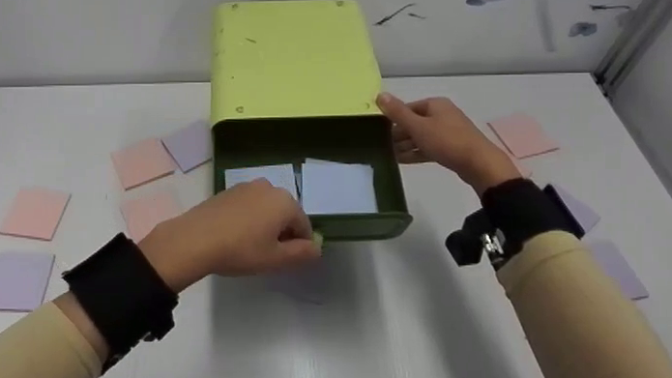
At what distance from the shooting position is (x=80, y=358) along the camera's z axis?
12.01 inches

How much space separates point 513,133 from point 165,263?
674 mm

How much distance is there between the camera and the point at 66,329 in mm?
304

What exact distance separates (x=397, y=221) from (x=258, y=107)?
18.4 cm

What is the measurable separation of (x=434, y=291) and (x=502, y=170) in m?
0.255

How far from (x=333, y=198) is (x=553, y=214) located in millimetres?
201

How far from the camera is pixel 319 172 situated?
1.881 ft

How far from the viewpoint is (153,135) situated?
2.536 ft

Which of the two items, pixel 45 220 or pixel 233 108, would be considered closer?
pixel 233 108

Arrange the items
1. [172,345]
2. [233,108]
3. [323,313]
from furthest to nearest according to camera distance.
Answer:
1. [323,313]
2. [172,345]
3. [233,108]

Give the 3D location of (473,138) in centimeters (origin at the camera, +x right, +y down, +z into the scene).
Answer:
(12.6, -4.9, 51.2)

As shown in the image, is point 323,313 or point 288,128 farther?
point 323,313

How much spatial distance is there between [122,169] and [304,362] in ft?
1.242

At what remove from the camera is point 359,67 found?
591 millimetres

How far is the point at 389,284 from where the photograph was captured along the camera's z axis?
693mm

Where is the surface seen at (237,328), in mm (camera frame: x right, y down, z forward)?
(-119, 167, 627)

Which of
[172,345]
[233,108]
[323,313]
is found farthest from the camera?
[323,313]

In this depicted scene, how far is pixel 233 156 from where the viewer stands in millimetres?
551

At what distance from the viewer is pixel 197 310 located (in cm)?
62.7

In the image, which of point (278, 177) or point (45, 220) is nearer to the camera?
point (278, 177)

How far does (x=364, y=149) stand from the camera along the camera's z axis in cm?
57.8

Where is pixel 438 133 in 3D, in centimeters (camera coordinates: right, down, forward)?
(9.8, -5.6, 52.7)

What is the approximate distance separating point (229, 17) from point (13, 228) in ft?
1.373
